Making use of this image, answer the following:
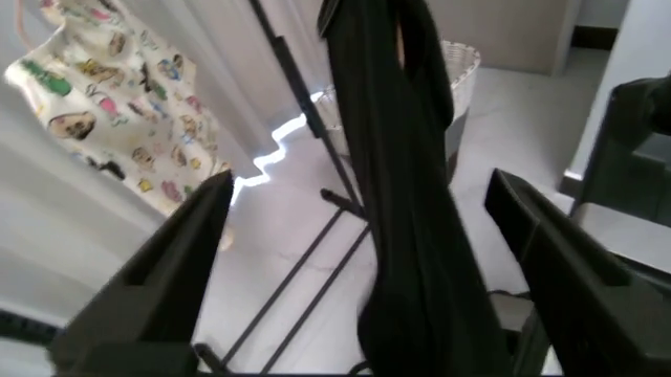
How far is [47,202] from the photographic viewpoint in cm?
98.6

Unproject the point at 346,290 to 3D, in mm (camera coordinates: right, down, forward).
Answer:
(43, 344, 1162)

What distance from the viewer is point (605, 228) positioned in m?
0.353

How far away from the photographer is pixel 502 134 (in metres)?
1.331

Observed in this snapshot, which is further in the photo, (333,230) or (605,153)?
(333,230)

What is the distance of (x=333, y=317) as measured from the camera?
3.683 ft

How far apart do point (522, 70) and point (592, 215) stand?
1.385 m

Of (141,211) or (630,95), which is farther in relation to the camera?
(141,211)

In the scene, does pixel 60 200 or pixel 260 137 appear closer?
pixel 60 200

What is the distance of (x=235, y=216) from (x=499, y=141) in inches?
44.43

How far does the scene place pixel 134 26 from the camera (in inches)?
26.36

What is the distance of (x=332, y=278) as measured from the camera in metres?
1.200

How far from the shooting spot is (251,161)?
165.7 centimetres

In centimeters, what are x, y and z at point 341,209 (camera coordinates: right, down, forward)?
(2.9, 8.0, 135.6)

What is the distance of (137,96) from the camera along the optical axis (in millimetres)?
575

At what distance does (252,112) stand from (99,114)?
1147 mm

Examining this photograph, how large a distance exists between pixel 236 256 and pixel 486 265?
925 millimetres

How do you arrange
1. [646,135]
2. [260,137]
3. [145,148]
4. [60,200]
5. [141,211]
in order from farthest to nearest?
1. [260,137]
2. [141,211]
3. [60,200]
4. [145,148]
5. [646,135]

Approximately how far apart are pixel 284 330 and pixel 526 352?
3.084ft

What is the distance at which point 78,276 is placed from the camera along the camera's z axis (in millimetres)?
1133

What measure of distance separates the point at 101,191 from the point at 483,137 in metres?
1.386

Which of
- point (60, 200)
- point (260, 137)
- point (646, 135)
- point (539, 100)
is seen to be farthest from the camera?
point (260, 137)

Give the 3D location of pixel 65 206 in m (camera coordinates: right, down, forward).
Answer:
(-0.820, 0.052, 1.029)
